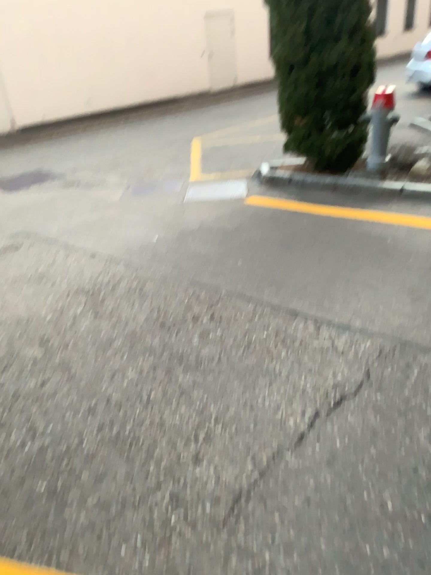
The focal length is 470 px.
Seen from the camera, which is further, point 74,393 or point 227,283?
point 227,283

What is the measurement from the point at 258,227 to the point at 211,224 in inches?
19.1

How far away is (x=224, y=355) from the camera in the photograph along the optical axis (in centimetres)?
262

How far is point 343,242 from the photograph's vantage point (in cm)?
385

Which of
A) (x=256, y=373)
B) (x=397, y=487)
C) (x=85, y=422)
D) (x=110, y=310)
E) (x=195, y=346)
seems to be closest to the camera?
(x=397, y=487)

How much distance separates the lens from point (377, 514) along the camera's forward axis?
165cm

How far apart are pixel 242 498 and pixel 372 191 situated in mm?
3831

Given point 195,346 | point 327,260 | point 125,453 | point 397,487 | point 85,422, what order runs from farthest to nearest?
1. point 327,260
2. point 195,346
3. point 85,422
4. point 125,453
5. point 397,487

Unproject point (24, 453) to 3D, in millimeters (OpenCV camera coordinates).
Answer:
(-852, 774, 2131)

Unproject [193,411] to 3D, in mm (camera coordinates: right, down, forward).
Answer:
(-101, 612, 2242)

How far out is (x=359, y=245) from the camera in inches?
148

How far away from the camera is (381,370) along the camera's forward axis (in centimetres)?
231

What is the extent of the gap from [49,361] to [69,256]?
1.74 meters

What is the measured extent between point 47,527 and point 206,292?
1861 mm

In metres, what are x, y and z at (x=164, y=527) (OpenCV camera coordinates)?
(-0.18, 0.89, 1.72)

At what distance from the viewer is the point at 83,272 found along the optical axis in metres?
3.94

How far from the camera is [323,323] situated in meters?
2.78

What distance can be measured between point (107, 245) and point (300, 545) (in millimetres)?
3378

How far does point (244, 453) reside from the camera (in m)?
1.97

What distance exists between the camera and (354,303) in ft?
9.66

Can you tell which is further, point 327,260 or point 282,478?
point 327,260

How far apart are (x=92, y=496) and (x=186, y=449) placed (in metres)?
0.42
